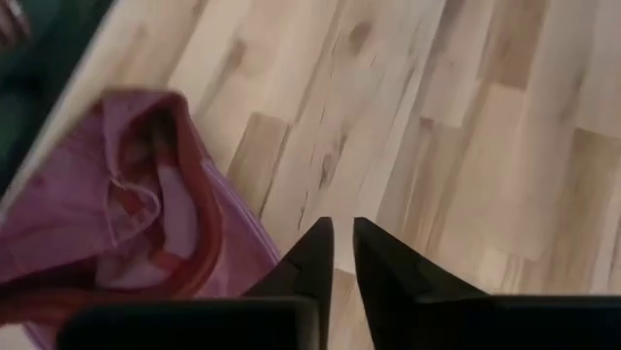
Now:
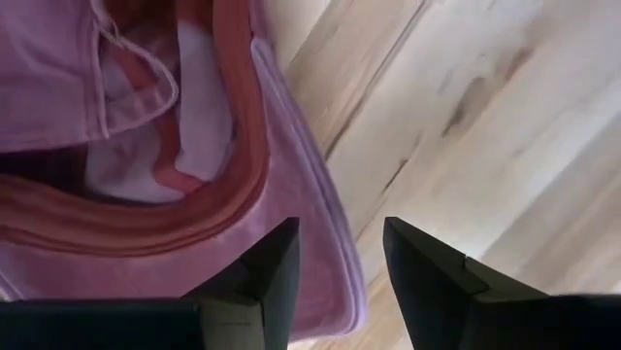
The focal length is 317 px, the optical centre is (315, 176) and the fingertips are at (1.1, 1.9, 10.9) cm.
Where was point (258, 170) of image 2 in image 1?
[217, 235]
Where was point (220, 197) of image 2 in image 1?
[195, 266]
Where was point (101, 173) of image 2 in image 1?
[108, 274]
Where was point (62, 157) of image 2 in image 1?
[79, 271]
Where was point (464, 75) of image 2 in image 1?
[319, 154]
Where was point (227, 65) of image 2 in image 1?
[189, 180]
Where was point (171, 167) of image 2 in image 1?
[161, 251]
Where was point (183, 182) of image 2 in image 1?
[170, 261]
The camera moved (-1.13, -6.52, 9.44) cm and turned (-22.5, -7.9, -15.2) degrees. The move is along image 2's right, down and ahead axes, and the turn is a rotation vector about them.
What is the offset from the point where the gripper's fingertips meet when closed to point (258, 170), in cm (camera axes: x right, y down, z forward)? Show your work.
Match in image 1: (217, 235)
Lens distortion: small
Without the rotation = (217, 235) rotated by (22.5, 7.9, 15.2) degrees = (267, 88)
Parallax in y = 88 - 170 = -82 px
Pixels from centre = 88 - 176 = -88 px
Depth = (focal length × move down - pixels from centre × move ahead) / parallax = (317 × (-6.52) - (-88) × 9.44) / (-82) = (-2066.84 - (-830.72)) / (-82) = -1236.12 / (-82) = 15.1 cm
Right of the camera = (x - centre x) × depth / focal length = (258 - 315) × 15.1 / 317 = -2.7 cm
Down from the camera = (y - centre y) × depth / focal length = (170 - 176) × 15.1 / 317 = -0.3 cm
From the fingertips = (right, down, depth) - fingertips = (-2.7, -0.3, 15.1) - (1.1, 1.9, 10.9) = (-3.8, -2.2, 4.2) cm
Between the fingers? no
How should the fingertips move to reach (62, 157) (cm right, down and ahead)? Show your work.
Match in image 1: (79, 271)
Lens distortion: small
Without the rotation = (79, 271) rotated by (22.5, 7.9, 15.2) degrees = (142, 89)
Parallax in x = 142 - 62 = 80 px
Pixels from centre = 142 - 315 = -173 px
Depth = (focal length × move right - pixels from centre × move ahead) / parallax = (317 × (-1.13) - (-173) × 9.44) / 80 = (-358.21 - (-1633.12)) / 80 = 1274.91 / 80 = 15.9 cm
Right of the camera ≈ -12.9 cm
Down from the camera ≈ -1.0 cm
From the fingertips = (right, down, depth) - fingertips = (-12.9, -1.0, 15.9) - (1.1, 1.9, 10.9) = (-14.0, -2.9, 5.0) cm
Between the fingers? no
